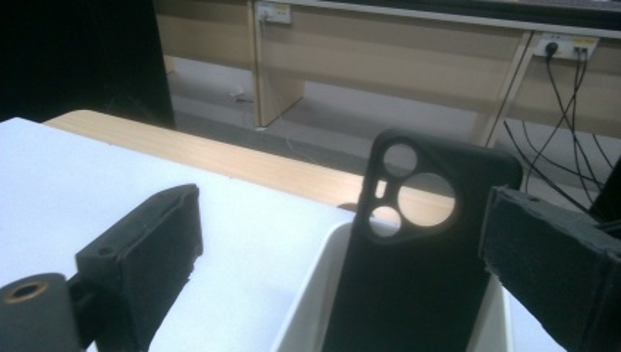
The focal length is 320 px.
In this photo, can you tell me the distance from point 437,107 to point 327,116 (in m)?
0.811

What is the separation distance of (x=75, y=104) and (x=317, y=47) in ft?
3.584

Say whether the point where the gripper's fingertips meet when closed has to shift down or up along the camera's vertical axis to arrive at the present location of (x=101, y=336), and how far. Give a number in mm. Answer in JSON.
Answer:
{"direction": "down", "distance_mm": 25}

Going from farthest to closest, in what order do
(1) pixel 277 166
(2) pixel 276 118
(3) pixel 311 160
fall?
(2) pixel 276 118 > (3) pixel 311 160 > (1) pixel 277 166

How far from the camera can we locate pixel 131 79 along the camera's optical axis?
4.579 feet

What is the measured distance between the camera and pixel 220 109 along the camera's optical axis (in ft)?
6.860

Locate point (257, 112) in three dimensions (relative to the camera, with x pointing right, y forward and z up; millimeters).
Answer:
(-309, 1838, 372)

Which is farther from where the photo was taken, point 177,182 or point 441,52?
point 441,52

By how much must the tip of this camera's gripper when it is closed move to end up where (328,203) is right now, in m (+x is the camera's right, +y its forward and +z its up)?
(0.013, 0.270, -0.025)

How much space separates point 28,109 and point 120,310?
1541mm

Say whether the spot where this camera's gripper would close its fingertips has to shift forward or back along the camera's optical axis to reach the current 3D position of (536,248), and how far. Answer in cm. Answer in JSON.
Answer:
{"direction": "back", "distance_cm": 3.9}

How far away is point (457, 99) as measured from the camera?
1.432 meters

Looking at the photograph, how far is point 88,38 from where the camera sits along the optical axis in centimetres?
128.3

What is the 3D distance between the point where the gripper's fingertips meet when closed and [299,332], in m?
0.089

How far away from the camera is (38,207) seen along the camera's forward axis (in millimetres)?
337

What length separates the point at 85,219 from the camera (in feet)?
1.067

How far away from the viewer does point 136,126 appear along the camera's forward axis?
52.5 cm

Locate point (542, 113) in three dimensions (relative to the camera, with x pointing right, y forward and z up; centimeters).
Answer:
(94.2, 128.3, 25.6)

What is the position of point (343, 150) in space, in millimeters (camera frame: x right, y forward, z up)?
(178, 1734, 143)

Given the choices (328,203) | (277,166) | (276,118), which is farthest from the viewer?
(276,118)

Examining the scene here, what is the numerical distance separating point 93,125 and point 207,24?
1.342m

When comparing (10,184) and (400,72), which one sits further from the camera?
(400,72)

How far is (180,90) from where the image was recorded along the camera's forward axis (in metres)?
2.339

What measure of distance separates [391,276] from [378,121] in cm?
193.9

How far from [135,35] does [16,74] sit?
0.418 m

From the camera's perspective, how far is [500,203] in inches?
3.40

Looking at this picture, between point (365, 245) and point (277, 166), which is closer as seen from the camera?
point (365, 245)
